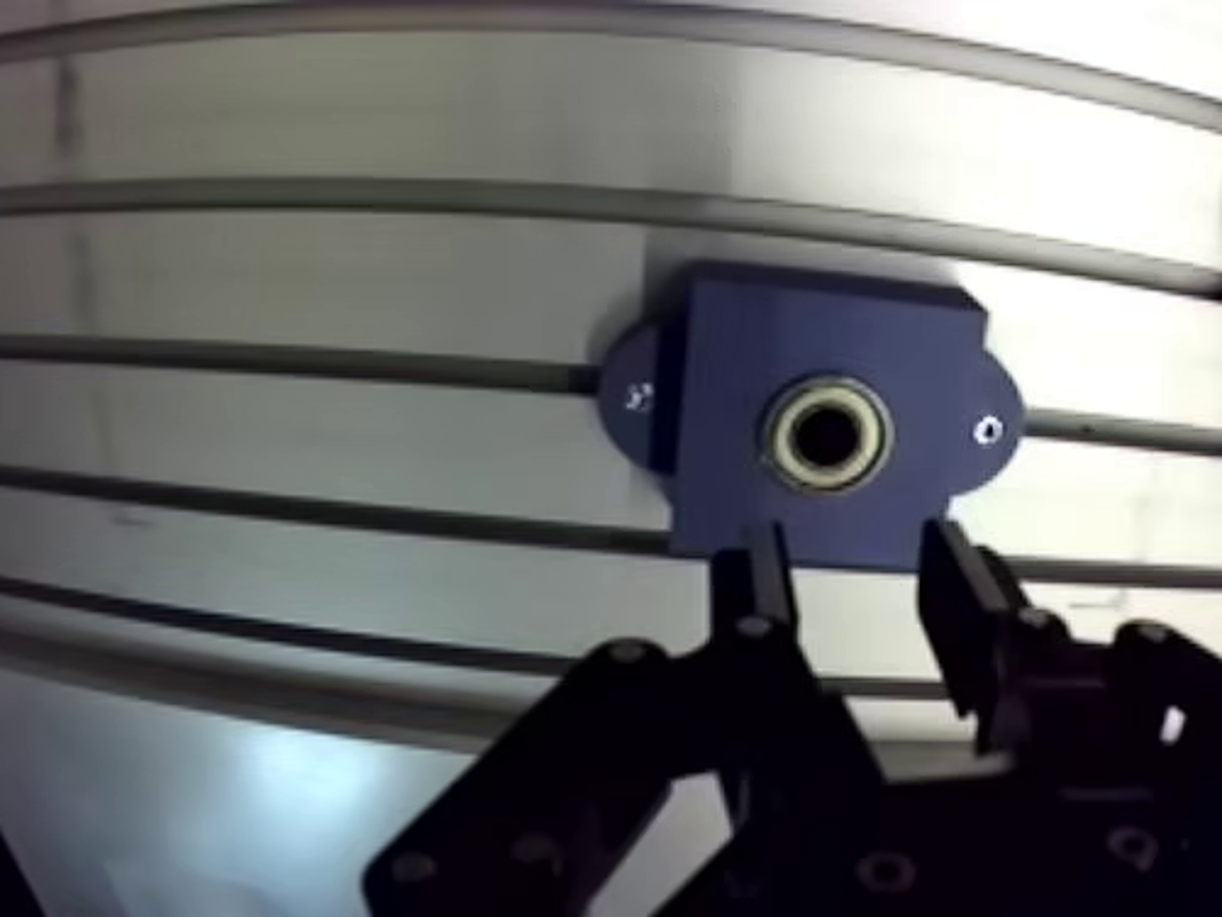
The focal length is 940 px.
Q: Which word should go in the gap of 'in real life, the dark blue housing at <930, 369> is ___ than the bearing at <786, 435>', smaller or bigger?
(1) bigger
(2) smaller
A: 1
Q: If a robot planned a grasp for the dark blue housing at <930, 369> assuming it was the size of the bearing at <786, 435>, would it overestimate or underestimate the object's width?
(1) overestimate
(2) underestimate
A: 2
